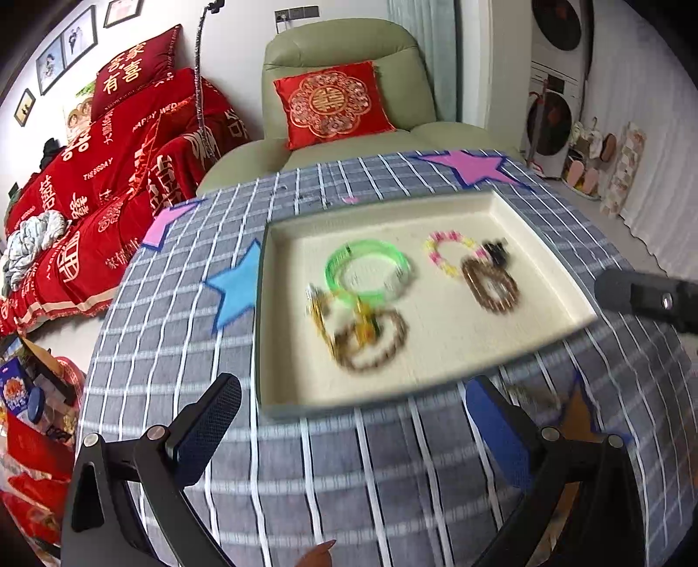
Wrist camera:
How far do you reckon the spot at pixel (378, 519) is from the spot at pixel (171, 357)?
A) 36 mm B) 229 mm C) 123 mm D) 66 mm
B)
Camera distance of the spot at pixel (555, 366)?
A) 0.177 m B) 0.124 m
A)
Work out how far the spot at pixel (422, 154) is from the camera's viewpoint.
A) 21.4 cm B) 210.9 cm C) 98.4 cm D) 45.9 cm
D)
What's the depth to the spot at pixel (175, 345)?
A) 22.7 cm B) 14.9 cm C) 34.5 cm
A)
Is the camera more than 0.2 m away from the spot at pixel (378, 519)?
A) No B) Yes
A)
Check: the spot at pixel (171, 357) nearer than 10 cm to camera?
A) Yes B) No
B)
